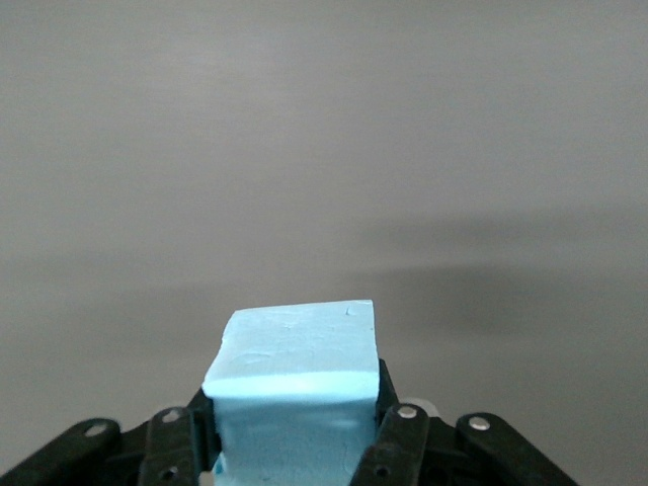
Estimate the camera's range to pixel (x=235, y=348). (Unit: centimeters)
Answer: Estimated at 14.4 centimeters.
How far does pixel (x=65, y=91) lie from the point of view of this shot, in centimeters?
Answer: 37.3 centimeters or so.
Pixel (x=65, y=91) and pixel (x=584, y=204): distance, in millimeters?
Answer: Around 506 millimeters, point to point.
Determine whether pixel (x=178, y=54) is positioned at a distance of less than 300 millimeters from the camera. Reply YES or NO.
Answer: NO
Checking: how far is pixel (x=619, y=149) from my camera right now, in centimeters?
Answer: The depth is 35.2 centimeters.
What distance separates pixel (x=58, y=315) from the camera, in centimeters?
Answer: Looks like 43.7 centimeters.
